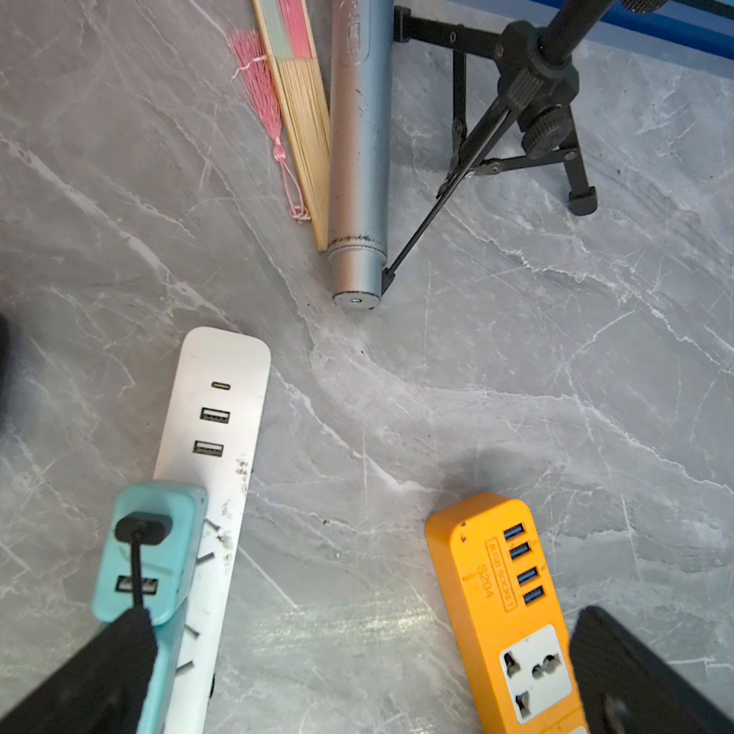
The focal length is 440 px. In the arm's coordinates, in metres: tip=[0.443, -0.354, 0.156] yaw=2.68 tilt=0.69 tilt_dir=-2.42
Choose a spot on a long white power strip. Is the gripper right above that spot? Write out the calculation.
Long white power strip: at (209, 440)
Where the gripper would land: (287, 534)
Offset right in the image ≈ -0.039 m
Offset up in the image ≈ 0.042 m
Image right, in the arm's axes = (cos(yaw), sin(yaw)) = (cos(2.68), sin(2.68)) = (-0.895, 0.445)
Image up, in the arm's axes = (-sin(yaw), cos(yaw)) = (-0.445, -0.895)
Move = offset right × image right + offset up × image up = -0.039 × (-0.895, 0.445) + 0.042 × (-0.445, -0.895) = (0.016, -0.055) m
New position = tip + move = (0.443, -0.354) + (0.016, -0.055) = (0.459, -0.409) m
Length of the move = √(0.016² + (-0.055)²) = 0.057 m
Lined up (within 0.02 m)? 0.057 ≥ 0.02, so no
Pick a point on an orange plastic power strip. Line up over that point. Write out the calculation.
Orange plastic power strip: at (491, 567)
Where the gripper would land: (287, 534)
Offset right in the image ≈ 0.097 m
Offset up in the image ≈ -0.015 m
Image right, in the arm's axes = (cos(yaw), sin(yaw)) = (cos(2.68), sin(2.68)) = (-0.895, 0.445)
Image up, in the arm's axes = (-sin(yaw), cos(yaw)) = (-0.445, -0.895)
Move = offset right × image right + offset up × image up = 0.097 × (-0.895, 0.445) + (-0.015) × (-0.445, -0.895) = (-0.080, 0.057) m
New position = tip + move = (0.443, -0.354) + (-0.080, 0.057) = (0.363, -0.297) m
Length of the move = √((-0.080)² + 0.057²) = 0.098 m
Lined up already (within 0.02 m)? 0.098 ≥ 0.02, so no
